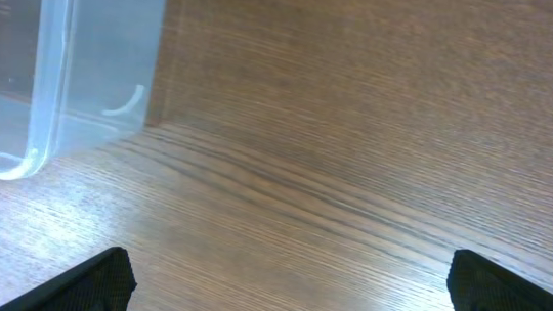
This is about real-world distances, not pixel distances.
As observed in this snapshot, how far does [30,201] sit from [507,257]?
0.363 metres

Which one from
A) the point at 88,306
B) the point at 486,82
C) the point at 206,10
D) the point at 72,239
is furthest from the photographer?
the point at 72,239

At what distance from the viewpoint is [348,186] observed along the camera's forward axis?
223 millimetres

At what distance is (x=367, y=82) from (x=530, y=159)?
11.0cm

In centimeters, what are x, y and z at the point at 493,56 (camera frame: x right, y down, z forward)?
(13.0, -5.9, 19.1)

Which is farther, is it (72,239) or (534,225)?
(72,239)

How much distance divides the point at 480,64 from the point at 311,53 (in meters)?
0.103

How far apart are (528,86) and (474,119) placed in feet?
0.114

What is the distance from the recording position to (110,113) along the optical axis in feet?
0.652

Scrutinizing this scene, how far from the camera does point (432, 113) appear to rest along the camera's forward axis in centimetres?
20.4

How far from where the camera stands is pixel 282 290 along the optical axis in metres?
0.247

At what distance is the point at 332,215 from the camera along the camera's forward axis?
229 mm

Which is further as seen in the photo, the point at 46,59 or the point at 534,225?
the point at 534,225

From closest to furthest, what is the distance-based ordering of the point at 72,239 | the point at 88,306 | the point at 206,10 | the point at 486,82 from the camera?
1. the point at 88,306
2. the point at 486,82
3. the point at 206,10
4. the point at 72,239

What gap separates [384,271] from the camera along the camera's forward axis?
22.8 cm

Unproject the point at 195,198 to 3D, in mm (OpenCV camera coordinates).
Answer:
(-60, 32, 250)

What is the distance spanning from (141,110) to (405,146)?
7.15 inches

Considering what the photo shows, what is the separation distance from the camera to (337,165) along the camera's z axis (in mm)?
222

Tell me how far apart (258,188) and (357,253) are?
82mm

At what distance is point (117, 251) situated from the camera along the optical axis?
0.092 meters

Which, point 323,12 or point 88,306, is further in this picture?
point 323,12

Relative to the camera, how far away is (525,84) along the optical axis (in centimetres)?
19.0

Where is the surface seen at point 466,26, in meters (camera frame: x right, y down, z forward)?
(0.114, -0.078, 0.191)
